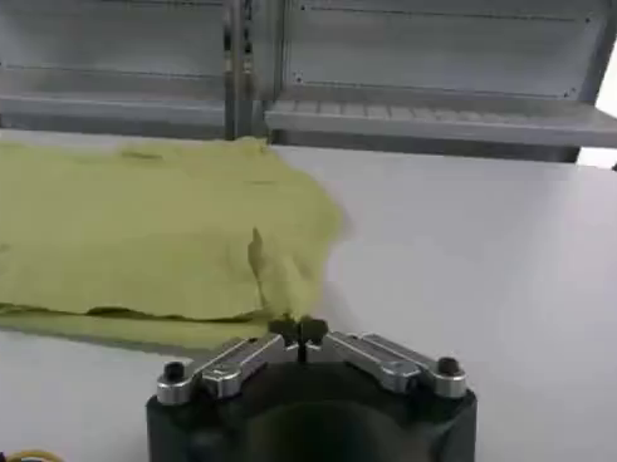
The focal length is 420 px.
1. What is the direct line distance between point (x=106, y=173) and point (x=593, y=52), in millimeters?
1377 millimeters
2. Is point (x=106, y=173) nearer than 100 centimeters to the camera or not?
Yep
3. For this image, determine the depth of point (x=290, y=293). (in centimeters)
26.4 centimeters
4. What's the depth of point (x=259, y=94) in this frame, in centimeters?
92.2 centimeters
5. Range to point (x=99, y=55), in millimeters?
1297 millimeters
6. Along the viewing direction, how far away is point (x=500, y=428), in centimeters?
19.8 centimeters
